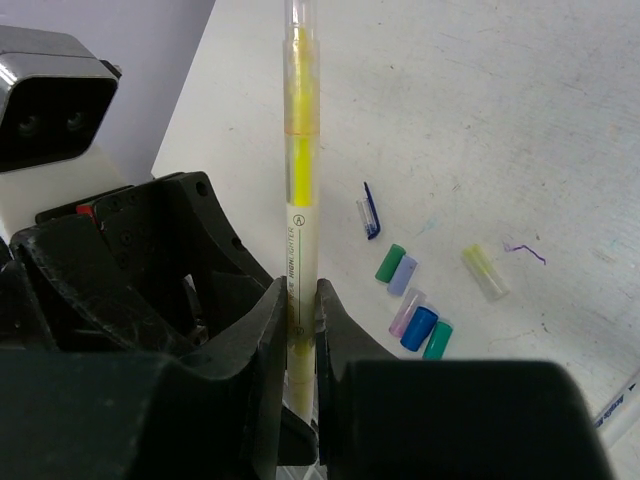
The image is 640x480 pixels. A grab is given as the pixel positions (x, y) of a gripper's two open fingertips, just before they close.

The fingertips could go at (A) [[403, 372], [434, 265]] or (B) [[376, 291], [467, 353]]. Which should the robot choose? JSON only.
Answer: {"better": "A", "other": "slips"}

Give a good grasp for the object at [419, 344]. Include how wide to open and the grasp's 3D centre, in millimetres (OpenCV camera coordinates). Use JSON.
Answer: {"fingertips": [[398, 371], [444, 271]], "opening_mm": 85, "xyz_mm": [76, 58, 294]}

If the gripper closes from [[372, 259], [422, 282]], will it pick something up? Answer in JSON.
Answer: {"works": true}

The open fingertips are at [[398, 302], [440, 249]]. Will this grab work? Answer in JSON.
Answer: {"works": false, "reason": "slips"}

